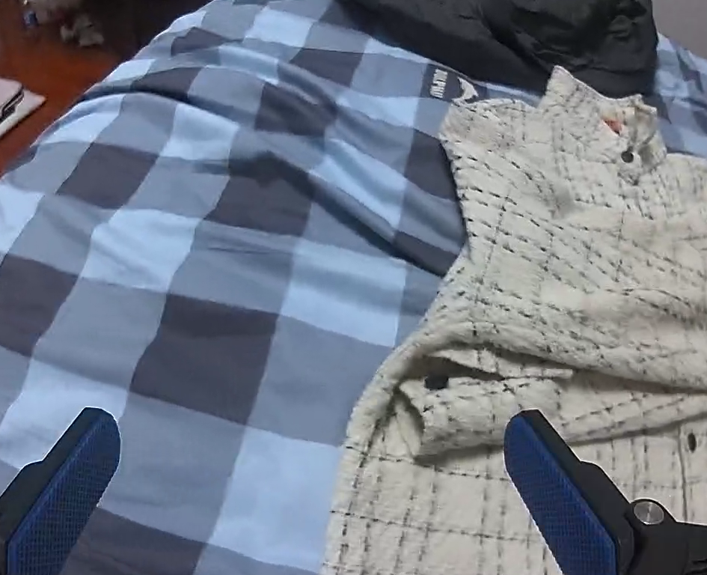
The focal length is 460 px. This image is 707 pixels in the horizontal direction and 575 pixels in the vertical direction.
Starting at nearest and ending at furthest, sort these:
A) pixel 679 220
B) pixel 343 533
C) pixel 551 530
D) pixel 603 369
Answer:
pixel 551 530, pixel 343 533, pixel 603 369, pixel 679 220

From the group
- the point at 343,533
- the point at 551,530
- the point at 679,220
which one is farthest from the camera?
the point at 679,220

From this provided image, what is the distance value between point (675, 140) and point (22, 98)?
1.68 m

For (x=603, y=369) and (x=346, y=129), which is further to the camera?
(x=346, y=129)

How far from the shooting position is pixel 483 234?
0.30 meters

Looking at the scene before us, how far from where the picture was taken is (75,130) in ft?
1.27

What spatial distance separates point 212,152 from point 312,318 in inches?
7.08

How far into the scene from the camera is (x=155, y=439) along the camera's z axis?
242 millimetres

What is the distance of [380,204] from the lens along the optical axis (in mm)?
348

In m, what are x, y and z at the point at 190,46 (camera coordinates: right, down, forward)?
(-0.193, -0.292, 0.477)

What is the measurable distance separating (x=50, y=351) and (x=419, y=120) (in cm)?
38.2

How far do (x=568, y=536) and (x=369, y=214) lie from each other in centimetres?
28.5

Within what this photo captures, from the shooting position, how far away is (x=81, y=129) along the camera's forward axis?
386 mm

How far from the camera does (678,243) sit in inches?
14.47

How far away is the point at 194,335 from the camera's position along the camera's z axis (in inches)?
11.05

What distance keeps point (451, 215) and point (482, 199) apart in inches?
1.55

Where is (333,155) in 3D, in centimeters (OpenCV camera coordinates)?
(-1.6, -10.9, 37.0)

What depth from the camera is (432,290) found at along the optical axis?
318mm

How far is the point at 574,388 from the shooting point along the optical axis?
274 mm

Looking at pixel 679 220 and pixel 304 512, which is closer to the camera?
pixel 304 512

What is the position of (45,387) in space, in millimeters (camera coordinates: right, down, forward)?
(-198, 67, 245)

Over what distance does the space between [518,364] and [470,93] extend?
0.33 meters

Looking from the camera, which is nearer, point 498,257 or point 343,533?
point 343,533
